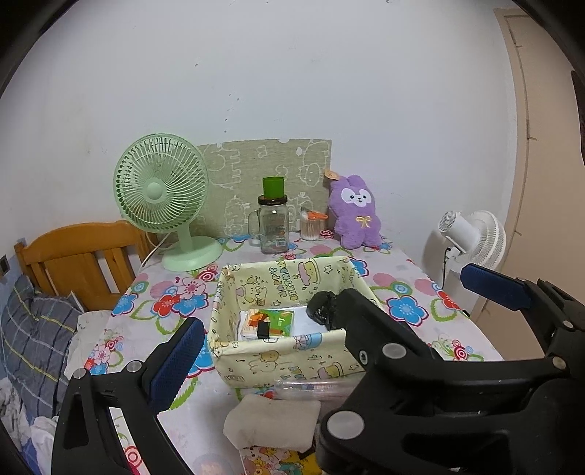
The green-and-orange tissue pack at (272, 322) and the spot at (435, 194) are 78.4 centimetres apart.
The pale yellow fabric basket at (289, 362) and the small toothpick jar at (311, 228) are 44.4 centimetres apart.
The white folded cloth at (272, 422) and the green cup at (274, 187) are 45.8 centimetres apart.
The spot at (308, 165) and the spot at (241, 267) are 41.9 centimetres apart.
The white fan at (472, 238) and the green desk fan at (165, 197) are 90.5 centimetres apart.
